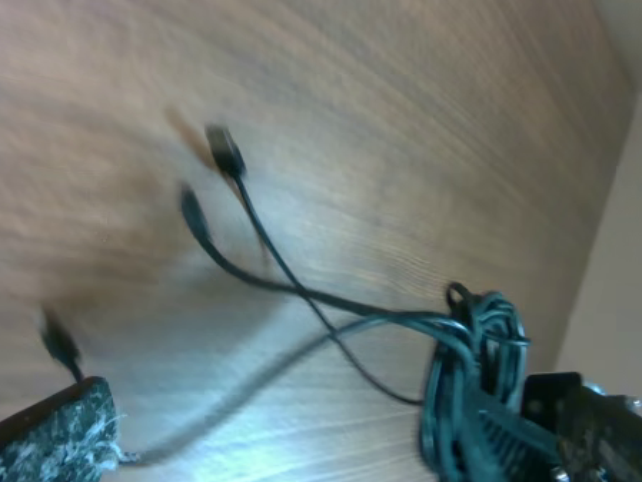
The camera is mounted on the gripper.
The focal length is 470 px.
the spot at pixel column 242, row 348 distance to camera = 30 centimeters
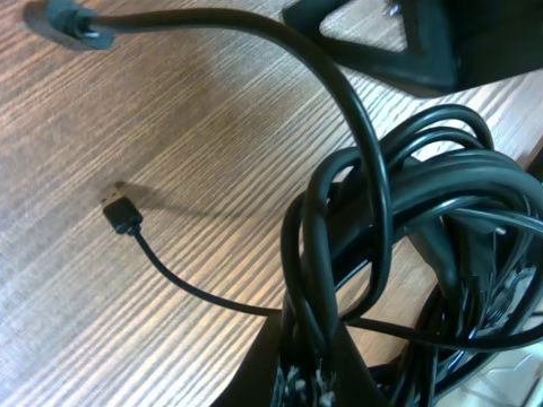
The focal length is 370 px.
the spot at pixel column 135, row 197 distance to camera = 22 centimeters
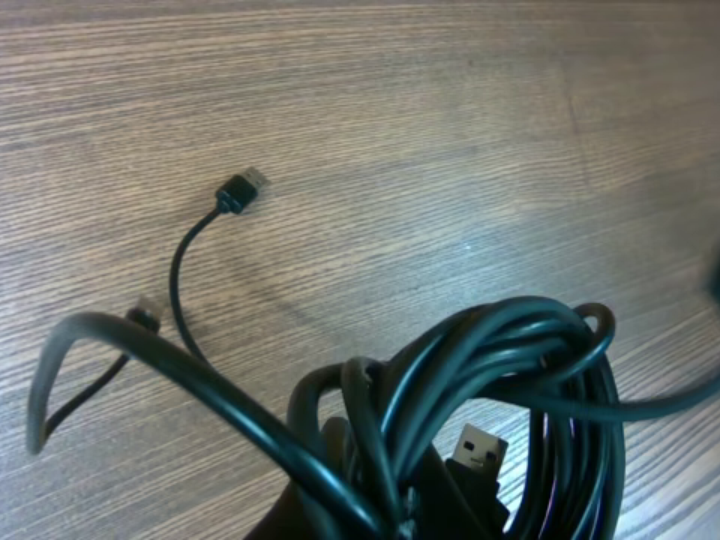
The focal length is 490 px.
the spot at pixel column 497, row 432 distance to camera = 30 centimeters
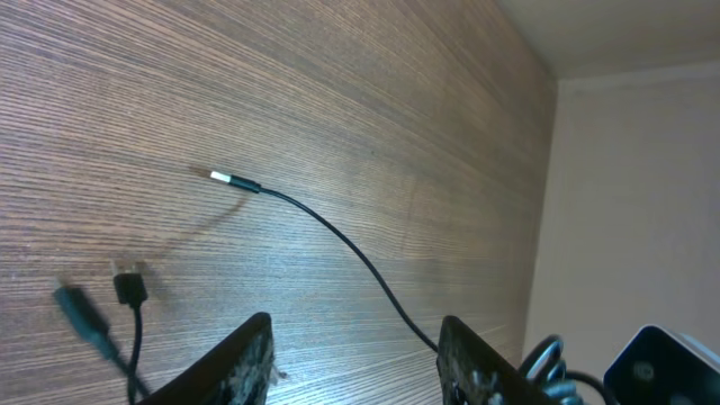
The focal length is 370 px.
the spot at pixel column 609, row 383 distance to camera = 18 centimeters
